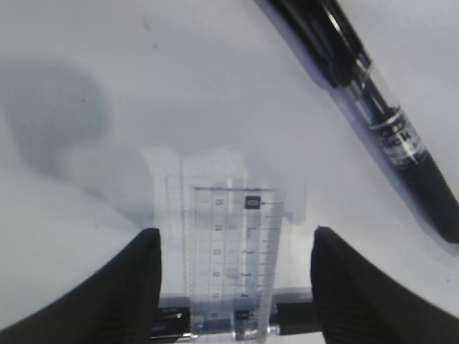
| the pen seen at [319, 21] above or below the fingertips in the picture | above |
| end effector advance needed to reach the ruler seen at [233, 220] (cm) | 1.7 |
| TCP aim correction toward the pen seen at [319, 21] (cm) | right by 2.4; up by 7.3 |
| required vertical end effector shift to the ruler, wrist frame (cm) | up by 0.3 |
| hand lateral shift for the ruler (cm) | left by 0.1 |
